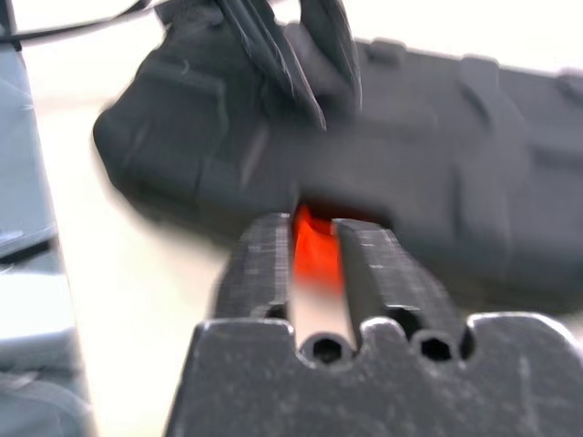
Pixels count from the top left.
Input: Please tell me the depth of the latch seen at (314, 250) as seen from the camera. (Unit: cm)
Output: Somewhere near 12.9 centimetres.
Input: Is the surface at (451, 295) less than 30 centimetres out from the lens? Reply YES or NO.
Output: YES
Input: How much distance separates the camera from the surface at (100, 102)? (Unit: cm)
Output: Somewhere near 24.1 centimetres.
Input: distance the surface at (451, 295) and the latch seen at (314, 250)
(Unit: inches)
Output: ~2.1 inches
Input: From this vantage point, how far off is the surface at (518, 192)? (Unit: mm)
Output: Around 131 millimetres.
